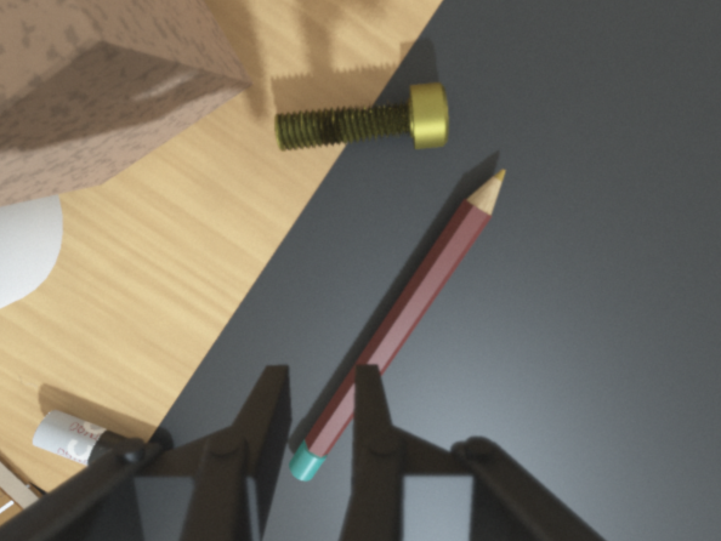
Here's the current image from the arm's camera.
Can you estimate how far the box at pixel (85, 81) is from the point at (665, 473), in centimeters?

22.6 cm.

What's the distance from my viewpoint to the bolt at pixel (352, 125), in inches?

5.9 in.

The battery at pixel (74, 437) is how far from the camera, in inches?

7.4 in.

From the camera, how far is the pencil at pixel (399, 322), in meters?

0.171 m.

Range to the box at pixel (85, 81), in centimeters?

8.5 cm.

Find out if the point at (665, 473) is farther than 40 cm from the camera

No.

